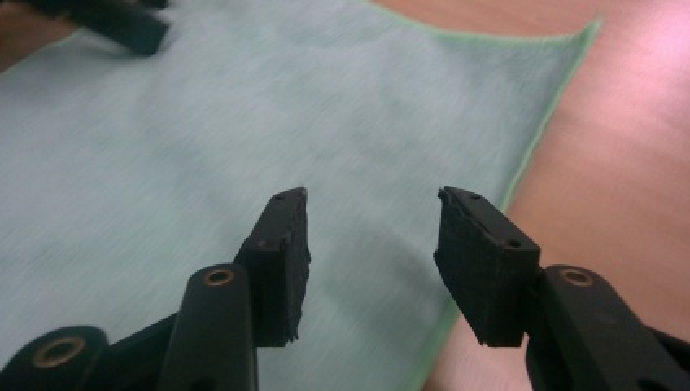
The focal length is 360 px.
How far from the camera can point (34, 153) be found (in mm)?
155

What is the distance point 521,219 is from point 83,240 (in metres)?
0.166

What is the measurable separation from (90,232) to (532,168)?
179mm

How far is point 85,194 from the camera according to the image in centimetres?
14.3

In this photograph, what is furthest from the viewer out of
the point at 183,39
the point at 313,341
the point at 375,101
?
the point at 183,39

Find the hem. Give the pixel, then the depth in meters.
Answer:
(534,139), 0.158 meters

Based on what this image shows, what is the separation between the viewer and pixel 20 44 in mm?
200

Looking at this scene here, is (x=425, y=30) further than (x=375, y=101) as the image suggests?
Yes

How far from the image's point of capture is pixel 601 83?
0.584 ft

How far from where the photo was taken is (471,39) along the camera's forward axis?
19.9cm

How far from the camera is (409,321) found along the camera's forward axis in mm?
114

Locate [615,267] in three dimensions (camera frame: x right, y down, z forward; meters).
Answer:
(0.096, 0.026, 0.124)

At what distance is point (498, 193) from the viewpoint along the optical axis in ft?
0.465

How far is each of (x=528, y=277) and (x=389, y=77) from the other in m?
0.136

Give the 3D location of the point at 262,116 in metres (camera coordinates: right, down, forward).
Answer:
(-0.038, -0.037, 0.167)

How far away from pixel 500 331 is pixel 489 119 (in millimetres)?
116

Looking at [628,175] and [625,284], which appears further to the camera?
[628,175]

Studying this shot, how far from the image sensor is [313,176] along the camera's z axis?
0.482ft
